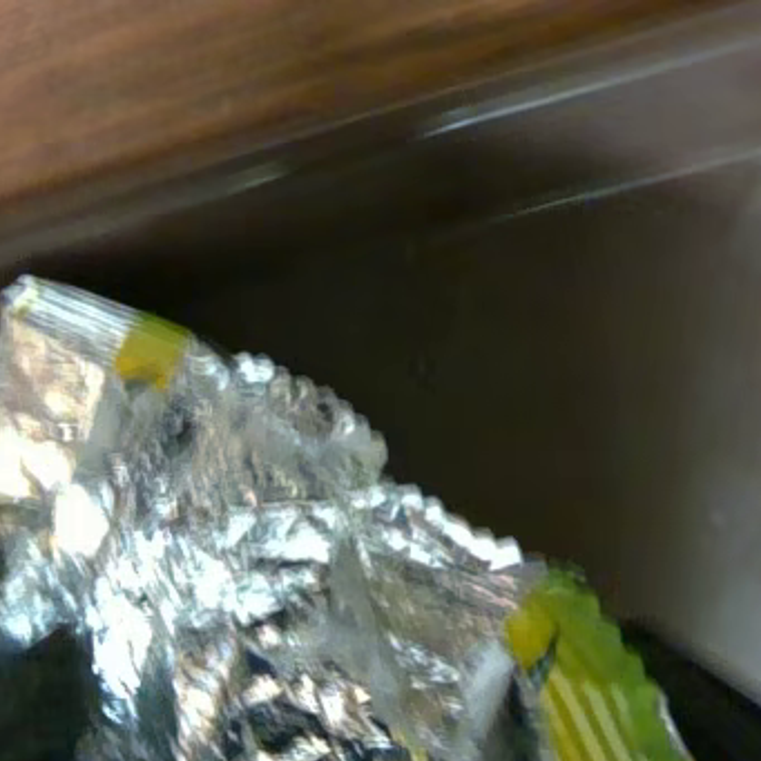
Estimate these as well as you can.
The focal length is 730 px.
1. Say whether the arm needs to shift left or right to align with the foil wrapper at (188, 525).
left
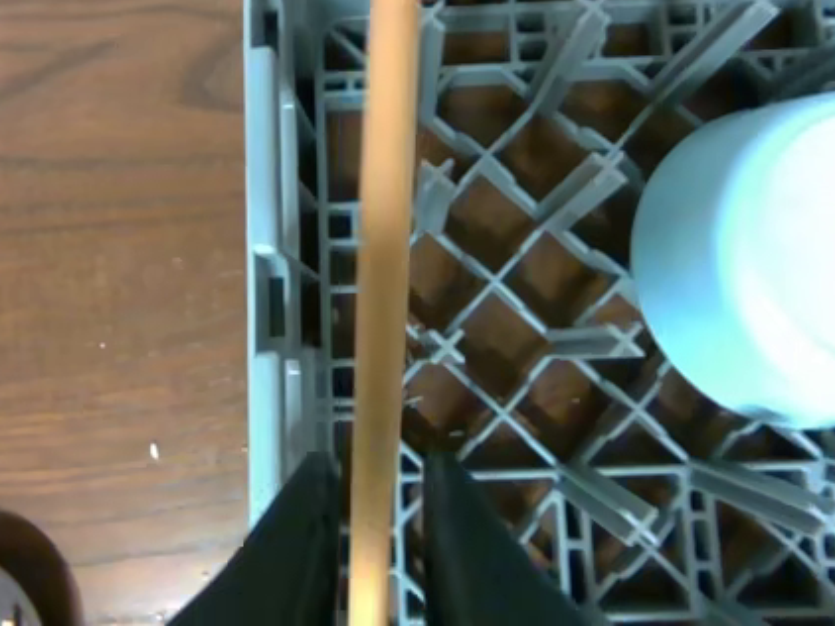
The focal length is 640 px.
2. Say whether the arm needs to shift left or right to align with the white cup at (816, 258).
right
